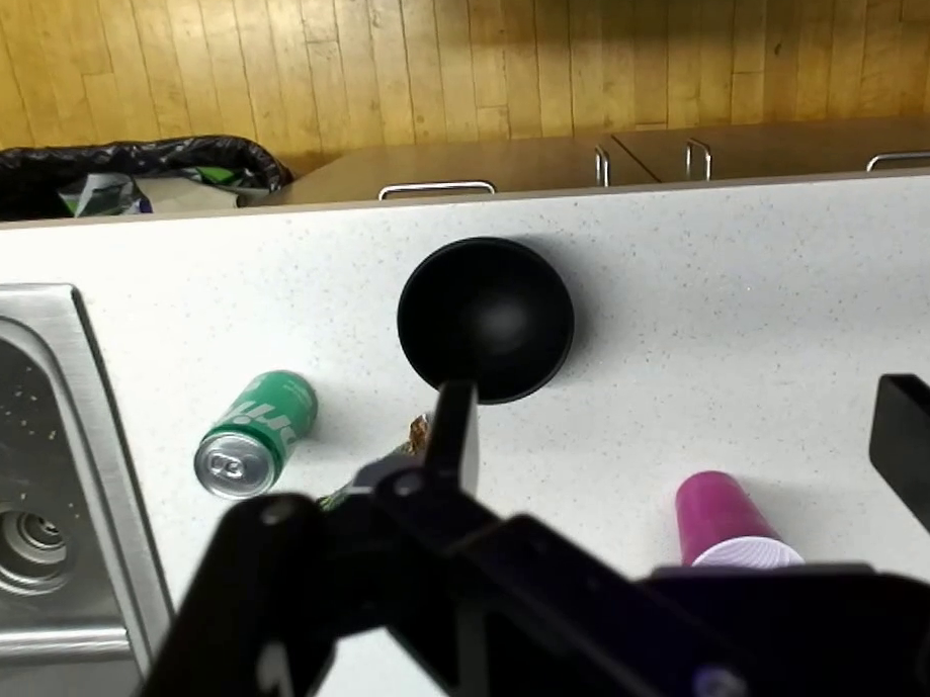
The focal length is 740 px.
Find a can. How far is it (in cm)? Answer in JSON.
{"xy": [262, 428], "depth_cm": 51.2}
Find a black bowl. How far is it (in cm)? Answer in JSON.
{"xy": [486, 319], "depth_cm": 56.4}
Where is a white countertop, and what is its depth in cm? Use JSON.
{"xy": [793, 293], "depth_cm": 57.2}
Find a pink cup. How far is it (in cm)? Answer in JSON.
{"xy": [722, 521], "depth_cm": 55.7}
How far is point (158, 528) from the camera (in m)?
0.633
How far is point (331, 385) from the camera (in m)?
0.592
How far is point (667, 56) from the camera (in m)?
1.317
